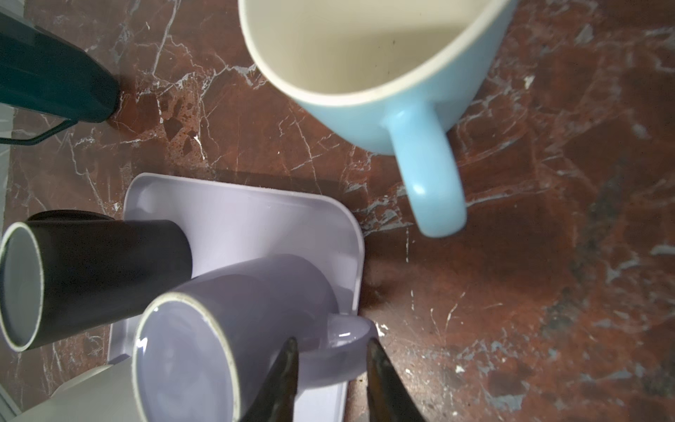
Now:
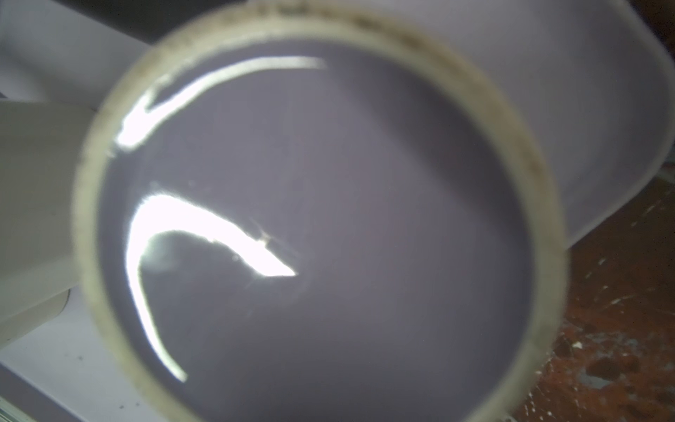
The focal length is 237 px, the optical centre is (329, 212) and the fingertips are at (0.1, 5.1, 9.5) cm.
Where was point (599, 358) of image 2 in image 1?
[487, 373]
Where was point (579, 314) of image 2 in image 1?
[435, 341]
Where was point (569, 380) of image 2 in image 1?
[485, 410]
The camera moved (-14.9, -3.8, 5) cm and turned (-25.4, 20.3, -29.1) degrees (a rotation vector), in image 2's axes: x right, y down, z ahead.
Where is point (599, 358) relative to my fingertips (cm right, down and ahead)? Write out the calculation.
Same point in image 1: (487, 373)
Lens distortion: small
With the camera's turn undone = (487, 373) rotated by (25.4, -20.3, 29.1) degrees = (323, 265)
Parallax in x = 323 - 599 = -276 px
Pixels from centre = 323 - 329 = -6 px
Depth = (focal length · move right - pixels from centre · move ahead) / parallax = (237 · (-14.9) - (-6) · 5) / (-276) = (-3531.3 - (-30)) / (-276) = -3501.3 / (-276) = 12.7 cm
Right of the camera ≈ 14.5 cm
Down from the camera ≈ 7.3 cm
From the fingertips = (right, down, depth) - fingertips = (14.5, 7.3, 12.7) - (0.1, 5.1, 9.5) = (14.4, 2.2, 3.2) cm
Between the fingers? no
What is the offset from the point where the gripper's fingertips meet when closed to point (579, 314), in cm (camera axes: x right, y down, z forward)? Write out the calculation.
Same point in image 1: (435, 341)
Lens distortion: small
With the camera's turn undone = (435, 341) rotated by (25.4, -20.3, 29.1) degrees = (302, 234)
Parallax in x = 302 - 579 = -277 px
Pixels from centre = 302 - 329 = -27 px
Depth = (focal length · move right - pixels from centre · move ahead) / parallax = (237 · (-14.9) - (-27) · 5) / (-277) = (-3531.3 - (-135)) / (-277) = -3396.3 / (-277) = 12.3 cm
Right of the camera ≈ 13.0 cm
Down from the camera ≈ 5.0 cm
From the fingertips = (right, down, depth) - fingertips = (13.0, 5.0, 12.3) - (0.1, 5.1, 9.5) = (12.9, -0.1, 2.8) cm
Between the fingers? no
